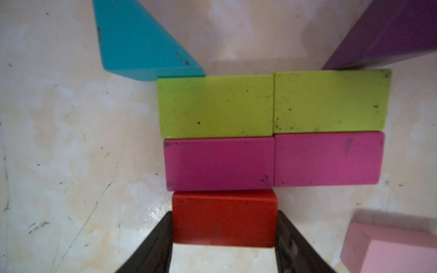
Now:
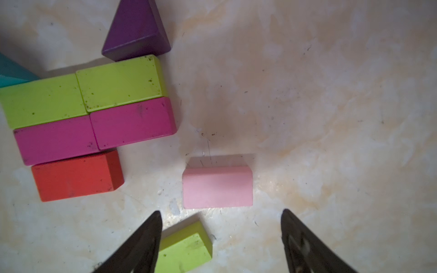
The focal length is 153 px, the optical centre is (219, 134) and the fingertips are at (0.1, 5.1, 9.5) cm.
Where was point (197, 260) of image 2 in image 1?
out of view
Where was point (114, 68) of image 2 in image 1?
[332, 79]
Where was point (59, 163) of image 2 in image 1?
[212, 198]
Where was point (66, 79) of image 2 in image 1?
[259, 82]
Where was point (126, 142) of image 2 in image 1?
[314, 183]
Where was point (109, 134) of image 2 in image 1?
[294, 169]
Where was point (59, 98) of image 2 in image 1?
[242, 107]
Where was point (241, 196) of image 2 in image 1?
out of view
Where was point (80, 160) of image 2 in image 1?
[241, 200]
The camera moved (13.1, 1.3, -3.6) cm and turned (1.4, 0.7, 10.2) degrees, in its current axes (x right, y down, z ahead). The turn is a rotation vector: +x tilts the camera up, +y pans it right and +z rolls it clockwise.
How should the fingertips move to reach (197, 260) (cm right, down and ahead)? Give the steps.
In image 1: out of view, so can't triangulate
Depth by eye ~ 13.8 cm
Right of the camera ~ -2.0 cm
Down from the camera ~ 10.6 cm
Offset = (right, down, depth) - fingertips = (-2.0, 10.6, 13.8) - (0.1, 5.1, 9.5) = (-2.1, 5.5, 4.3) cm
Between the fingers? no
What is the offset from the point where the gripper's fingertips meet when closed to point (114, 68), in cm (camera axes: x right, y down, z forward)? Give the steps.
In image 1: (332, 79)
Lens distortion: small
Without the rotation = (332, 79) rotated by (-1.4, -0.7, -10.2) degrees = (317, 65)
Disparity in x = 317 - 114 = 203 px
Pixels from centre = 317 - 219 = 98 px
Depth = (focal length * move right - pixels from centre * move ahead) / disparity = (153 * 13.1 - 98 * (-3.6)) / 203 = (2004.3 - (-352.8)) / 203 = 2357.1 / 203 = 11.6 cm
Right of the camera ~ -8.0 cm
Down from the camera ~ -4.6 cm
Offset = (right, down, depth) - fingertips = (-8.0, -4.6, 11.6) - (0.1, 5.1, 9.5) = (-8.1, -9.7, 2.1) cm
Between the fingers? no
